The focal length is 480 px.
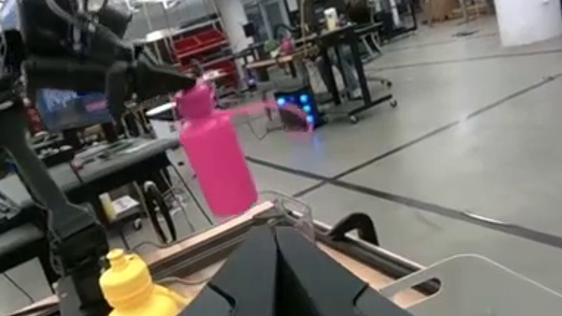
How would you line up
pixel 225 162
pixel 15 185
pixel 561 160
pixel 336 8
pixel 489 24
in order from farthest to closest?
pixel 489 24
pixel 336 8
pixel 561 160
pixel 15 185
pixel 225 162

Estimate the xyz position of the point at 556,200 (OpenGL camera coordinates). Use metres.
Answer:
(1.394, -0.219, -2.578)

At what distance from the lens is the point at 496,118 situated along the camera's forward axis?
161.98 inches

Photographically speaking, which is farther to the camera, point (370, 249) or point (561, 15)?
point (561, 15)

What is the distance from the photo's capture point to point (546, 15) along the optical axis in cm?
592.3

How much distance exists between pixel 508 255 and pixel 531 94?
2.69 metres

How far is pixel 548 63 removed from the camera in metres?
5.27

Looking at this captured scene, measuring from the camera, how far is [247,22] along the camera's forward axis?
611.7cm

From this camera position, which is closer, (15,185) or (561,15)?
(15,185)

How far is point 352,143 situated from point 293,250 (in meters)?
4.51

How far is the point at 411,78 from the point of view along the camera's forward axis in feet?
20.96

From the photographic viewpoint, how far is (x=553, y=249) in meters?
2.18

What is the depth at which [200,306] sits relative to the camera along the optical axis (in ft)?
0.22

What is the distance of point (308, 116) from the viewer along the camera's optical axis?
557.4 centimetres

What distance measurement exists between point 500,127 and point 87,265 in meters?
3.71

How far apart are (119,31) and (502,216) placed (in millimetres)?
2443

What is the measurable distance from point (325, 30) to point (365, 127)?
3.850ft

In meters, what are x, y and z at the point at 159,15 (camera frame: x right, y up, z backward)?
(-1.510, 1.766, -5.761)

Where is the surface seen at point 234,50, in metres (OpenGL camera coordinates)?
(-0.613, 1.384, -6.123)

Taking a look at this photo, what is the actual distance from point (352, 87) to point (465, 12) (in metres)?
2.39

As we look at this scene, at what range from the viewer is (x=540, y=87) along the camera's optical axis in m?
4.56

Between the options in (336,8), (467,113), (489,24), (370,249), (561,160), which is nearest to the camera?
(370,249)

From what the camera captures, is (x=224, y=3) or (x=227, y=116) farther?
(x=224, y=3)
